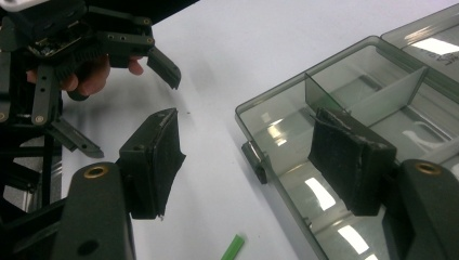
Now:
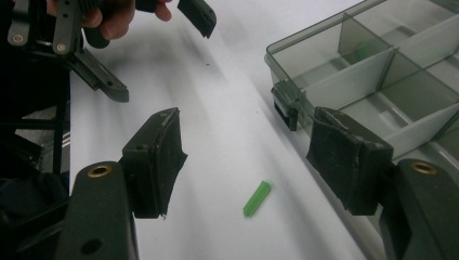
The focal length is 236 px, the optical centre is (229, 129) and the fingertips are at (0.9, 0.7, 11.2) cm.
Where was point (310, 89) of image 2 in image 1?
[271, 153]
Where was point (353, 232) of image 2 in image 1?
out of view
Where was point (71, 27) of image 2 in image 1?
[49, 99]
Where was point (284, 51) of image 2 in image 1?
[249, 110]
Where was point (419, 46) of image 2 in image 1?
[370, 106]
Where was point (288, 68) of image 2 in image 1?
[253, 130]
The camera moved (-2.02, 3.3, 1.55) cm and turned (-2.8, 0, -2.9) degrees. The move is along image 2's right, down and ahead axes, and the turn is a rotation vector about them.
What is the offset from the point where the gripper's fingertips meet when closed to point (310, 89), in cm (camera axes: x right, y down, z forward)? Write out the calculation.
Same point in image 1: (271, 153)
Lens distortion: small
With the camera's turn undone = (271, 153) rotated by (2.8, 0, 2.9) degrees = (270, 143)
Disparity in y = 143 - 89 = 54 px
Pixels from centre = 143 - 129 = 14 px
Depth = (focal length * move down - pixels from centre * move ahead) / disparity = (236 * 3.3 - 14 * 1.55) / 54 = (778.8 - 21.7) / 54 = 757.1 / 54 = 14.0 cm
Right of the camera = (x - centre x) * depth / focal length = (310 - 229) * 14.0 / 236 = 4.8 cm
Down from the camera = (y - centre y) * depth / focal length = (89 - 129) * 14.0 / 236 = -2.4 cm
Offset = (right, down, depth) - fingertips = (4.8, -2.4, 14.0) - (0.9, 0.7, 11.2) = (3.9, -3.1, 2.8) cm
Between the fingers? no
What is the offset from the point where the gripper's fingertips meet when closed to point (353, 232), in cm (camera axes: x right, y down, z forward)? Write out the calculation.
Same point in image 1: out of view, so can't triangulate
Depth by eye ≈ 13.2 cm
Right of the camera = (x - centre x) * depth / focal length = (353 - 229) * 13.2 / 236 = 6.9 cm
Down from the camera = (y - centre y) * depth / focal length = (232 - 129) * 13.2 / 236 = 5.8 cm
Offset = (right, down, depth) - fingertips = (6.9, 5.8, 13.2) - (0.9, 0.7, 11.2) = (6.0, 5.1, 2.0) cm
Between the fingers? no
